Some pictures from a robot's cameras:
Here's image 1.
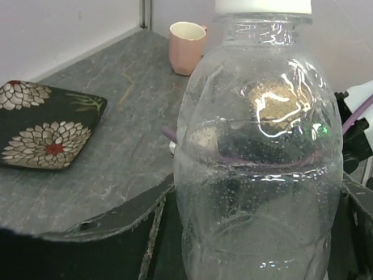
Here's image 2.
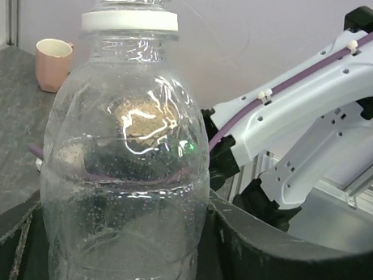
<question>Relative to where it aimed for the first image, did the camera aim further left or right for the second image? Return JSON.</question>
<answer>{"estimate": "right"}</answer>
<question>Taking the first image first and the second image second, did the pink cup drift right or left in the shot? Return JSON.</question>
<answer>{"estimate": "left"}</answer>
